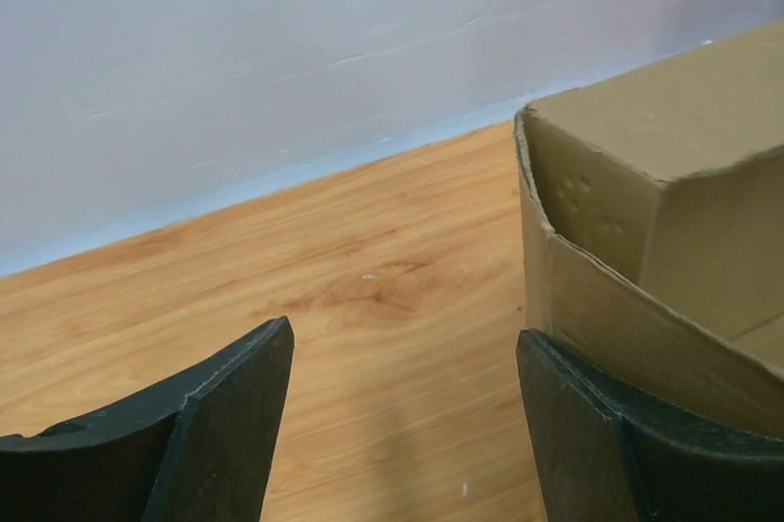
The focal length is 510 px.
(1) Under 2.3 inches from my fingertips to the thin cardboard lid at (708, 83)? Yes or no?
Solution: No.
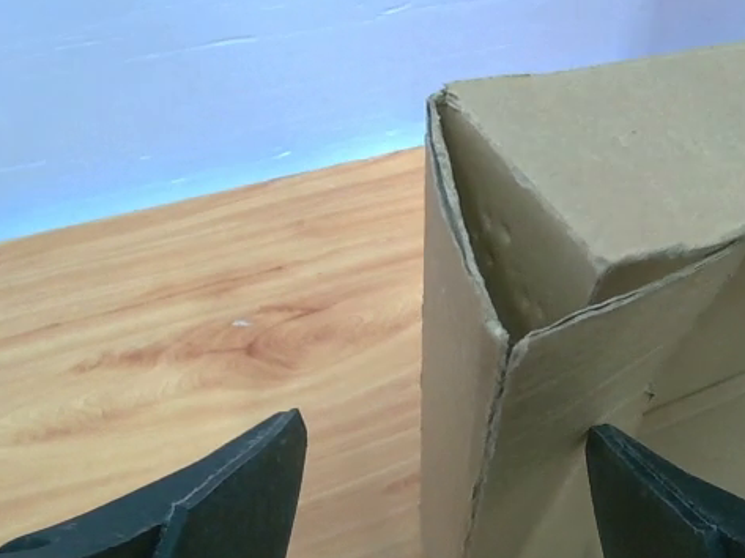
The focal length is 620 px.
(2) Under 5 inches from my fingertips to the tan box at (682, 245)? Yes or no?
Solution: Yes.
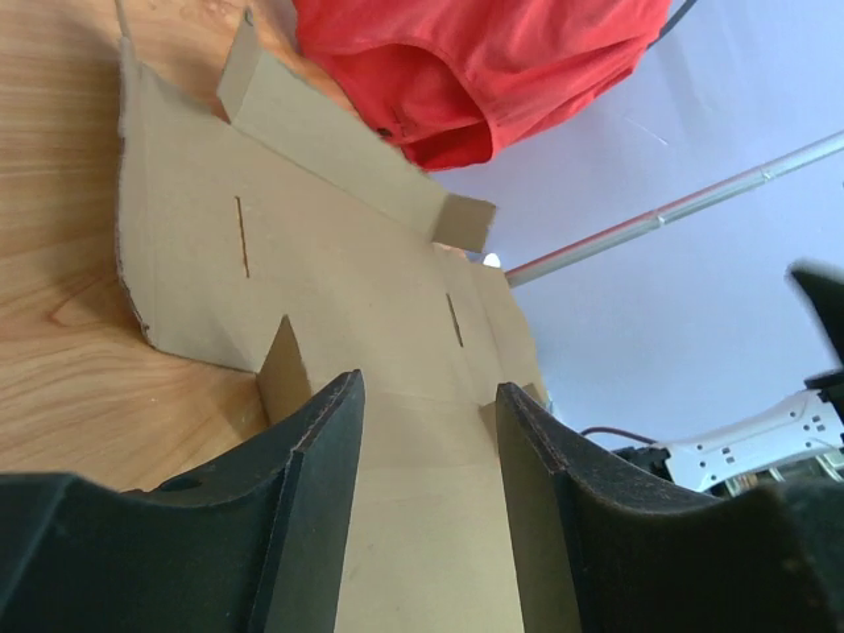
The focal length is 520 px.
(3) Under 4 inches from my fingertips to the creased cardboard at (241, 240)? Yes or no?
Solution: No.
